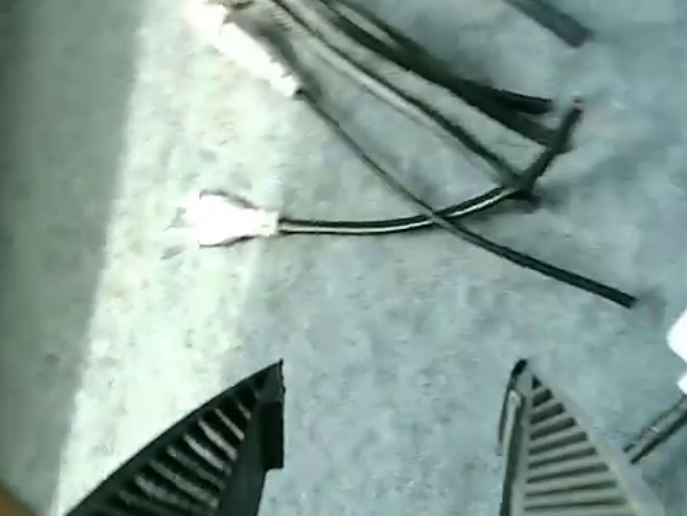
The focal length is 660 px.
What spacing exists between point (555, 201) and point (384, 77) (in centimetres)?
7.2

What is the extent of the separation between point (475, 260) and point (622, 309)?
4.6cm

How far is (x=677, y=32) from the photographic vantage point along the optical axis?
180mm

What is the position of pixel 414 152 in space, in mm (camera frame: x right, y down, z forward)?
(23, -35, 223)

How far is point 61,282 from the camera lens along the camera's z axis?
1.108 feet

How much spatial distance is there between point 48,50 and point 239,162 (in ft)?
0.455

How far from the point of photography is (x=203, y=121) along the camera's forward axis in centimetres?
27.5

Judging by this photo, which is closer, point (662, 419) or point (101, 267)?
point (662, 419)

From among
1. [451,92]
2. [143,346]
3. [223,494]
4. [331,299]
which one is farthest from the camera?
[143,346]

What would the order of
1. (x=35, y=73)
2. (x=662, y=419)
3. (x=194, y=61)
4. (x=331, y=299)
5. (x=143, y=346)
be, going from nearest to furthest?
(x=662, y=419)
(x=331, y=299)
(x=194, y=61)
(x=143, y=346)
(x=35, y=73)

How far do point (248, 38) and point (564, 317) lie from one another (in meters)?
0.156

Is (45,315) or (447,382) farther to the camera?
(45,315)

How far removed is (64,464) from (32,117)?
0.606 ft

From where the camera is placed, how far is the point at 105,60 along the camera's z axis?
30.6 centimetres

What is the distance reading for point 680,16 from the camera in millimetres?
179

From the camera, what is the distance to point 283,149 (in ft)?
0.828

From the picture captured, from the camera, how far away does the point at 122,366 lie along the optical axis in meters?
0.314

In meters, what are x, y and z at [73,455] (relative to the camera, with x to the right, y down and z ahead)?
(-0.144, 0.105, 0.341)

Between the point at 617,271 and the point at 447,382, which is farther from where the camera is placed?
the point at 447,382

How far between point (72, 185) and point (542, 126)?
0.233 metres

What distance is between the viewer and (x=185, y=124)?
281 mm

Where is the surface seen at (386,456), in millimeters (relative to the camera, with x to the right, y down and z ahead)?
(16, 72, 234)

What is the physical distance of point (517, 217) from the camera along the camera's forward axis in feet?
0.674
